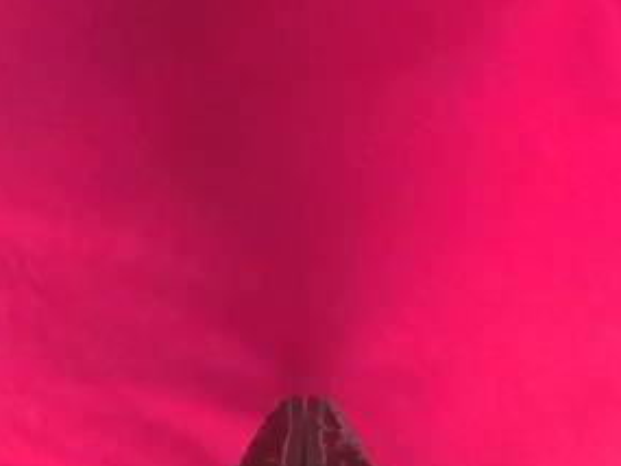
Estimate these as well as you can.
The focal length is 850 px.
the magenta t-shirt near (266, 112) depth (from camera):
14.0cm
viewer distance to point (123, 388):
15.7cm
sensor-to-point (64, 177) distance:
14.1cm
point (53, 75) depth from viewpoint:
13.5cm
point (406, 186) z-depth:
14.6cm
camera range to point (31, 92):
13.5cm
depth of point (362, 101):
14.0cm
